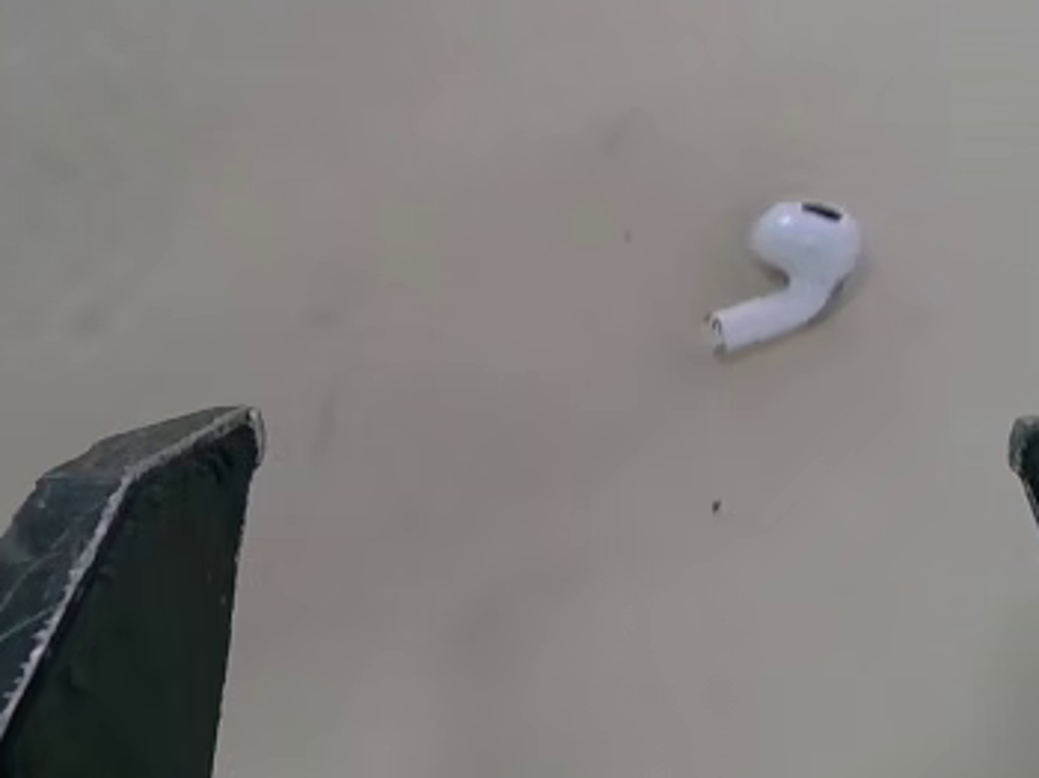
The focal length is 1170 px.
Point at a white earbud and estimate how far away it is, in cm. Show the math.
Position in the image: (811, 242)
Edges: (758, 343), (825, 204)
Size in pixels = √((825 - 758)² + (343 - 204)²) = 154 px
Physical size ≈ 2.4 cm
Depth = focal length · physical size / size in pixels = 1170 · 2.4 / 154 = 18.2 cm
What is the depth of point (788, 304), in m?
0.175
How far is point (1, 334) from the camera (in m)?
0.164
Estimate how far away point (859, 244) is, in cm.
18.2
